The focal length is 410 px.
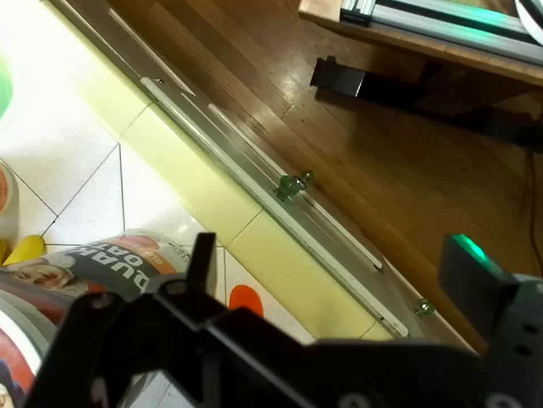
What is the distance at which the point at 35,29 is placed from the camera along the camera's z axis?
0.412 metres

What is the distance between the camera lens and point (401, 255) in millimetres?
1252

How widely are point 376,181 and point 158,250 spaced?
37.81 inches

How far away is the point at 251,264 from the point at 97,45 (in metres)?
0.273

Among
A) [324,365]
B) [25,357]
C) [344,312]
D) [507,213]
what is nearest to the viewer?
[324,365]

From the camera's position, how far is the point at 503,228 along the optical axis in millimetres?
1205

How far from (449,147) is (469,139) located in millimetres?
54

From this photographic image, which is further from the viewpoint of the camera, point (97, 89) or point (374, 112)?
point (374, 112)

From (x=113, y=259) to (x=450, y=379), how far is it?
28.2cm

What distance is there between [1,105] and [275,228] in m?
0.327

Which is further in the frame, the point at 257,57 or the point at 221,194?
the point at 257,57

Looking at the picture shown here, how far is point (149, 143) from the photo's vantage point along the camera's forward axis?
41.4cm

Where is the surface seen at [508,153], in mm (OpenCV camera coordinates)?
(648, -137, 1181)

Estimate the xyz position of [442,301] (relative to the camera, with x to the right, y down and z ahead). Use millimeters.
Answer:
(476, 273, 1187)

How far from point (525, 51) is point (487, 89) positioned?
2.549 ft

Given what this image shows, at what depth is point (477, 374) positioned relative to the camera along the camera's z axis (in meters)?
0.079

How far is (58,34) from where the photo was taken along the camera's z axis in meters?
0.409

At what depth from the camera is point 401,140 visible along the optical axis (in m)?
1.223

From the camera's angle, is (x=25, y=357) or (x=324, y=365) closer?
(x=324, y=365)

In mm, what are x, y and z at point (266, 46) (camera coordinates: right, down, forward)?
(-17, -474, 1257)

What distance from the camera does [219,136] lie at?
48.2cm

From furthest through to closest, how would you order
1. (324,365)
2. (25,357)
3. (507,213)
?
(507,213), (25,357), (324,365)

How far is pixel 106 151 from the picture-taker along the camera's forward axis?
427 millimetres
